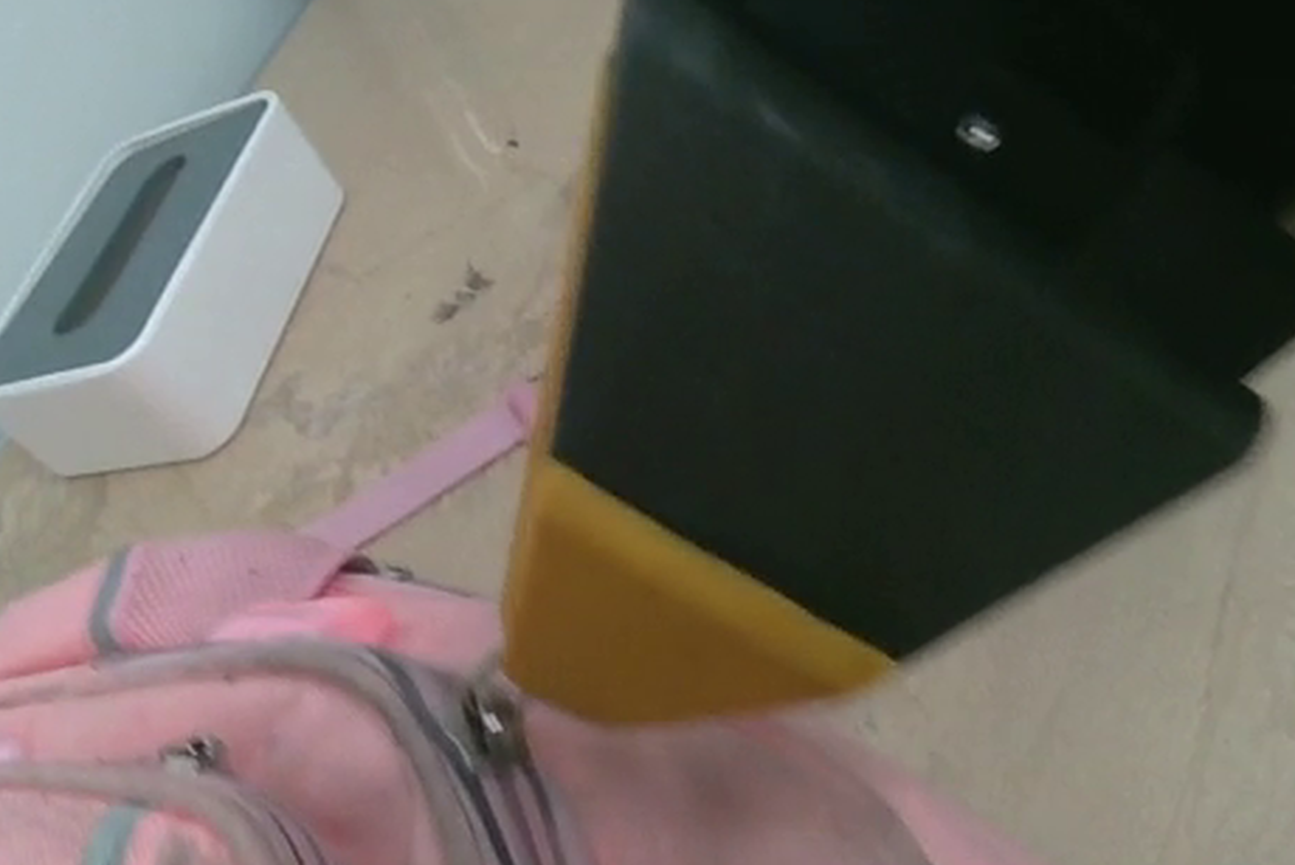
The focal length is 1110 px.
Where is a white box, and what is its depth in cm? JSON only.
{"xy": [128, 353], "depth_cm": 44.2}
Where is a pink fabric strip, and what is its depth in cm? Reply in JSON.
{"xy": [499, 429], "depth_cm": 40.7}
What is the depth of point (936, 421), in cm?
7.7
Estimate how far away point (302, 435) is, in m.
0.46
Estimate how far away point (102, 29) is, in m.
0.70
